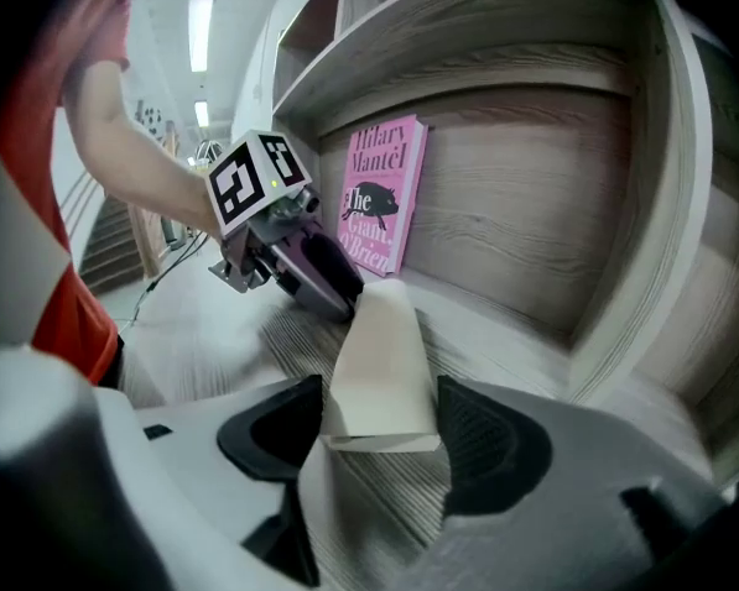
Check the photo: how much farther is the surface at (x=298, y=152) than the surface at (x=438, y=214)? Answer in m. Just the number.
0.138
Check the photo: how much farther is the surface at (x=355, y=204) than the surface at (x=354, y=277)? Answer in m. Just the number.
0.089
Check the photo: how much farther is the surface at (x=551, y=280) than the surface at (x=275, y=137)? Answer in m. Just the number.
0.033
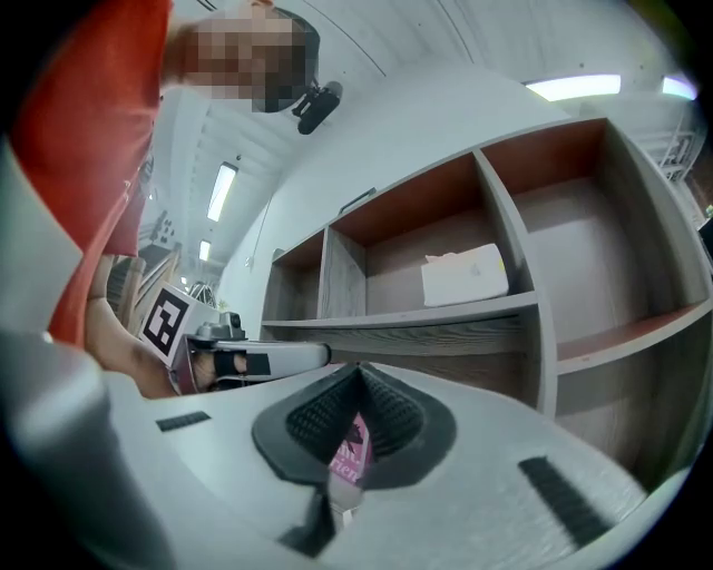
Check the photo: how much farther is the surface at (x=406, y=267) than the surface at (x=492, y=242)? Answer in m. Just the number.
0.110
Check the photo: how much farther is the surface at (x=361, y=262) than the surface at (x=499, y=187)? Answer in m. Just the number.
0.275
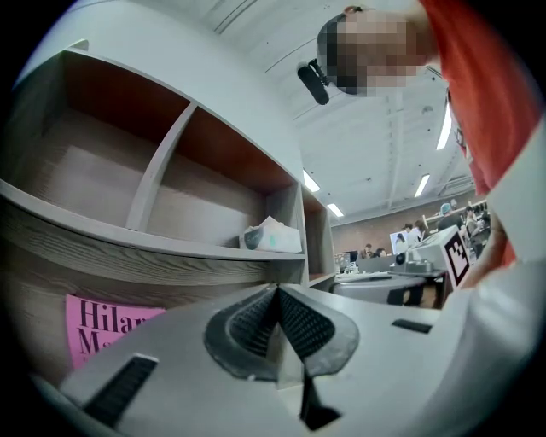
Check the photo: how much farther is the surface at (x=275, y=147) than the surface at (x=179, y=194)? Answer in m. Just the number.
0.345
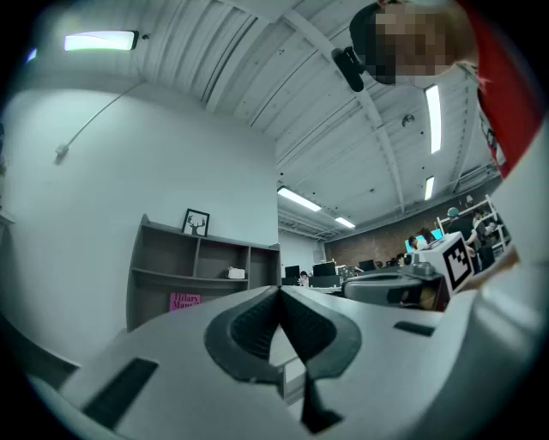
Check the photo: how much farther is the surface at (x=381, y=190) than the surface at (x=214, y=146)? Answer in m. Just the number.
1.682
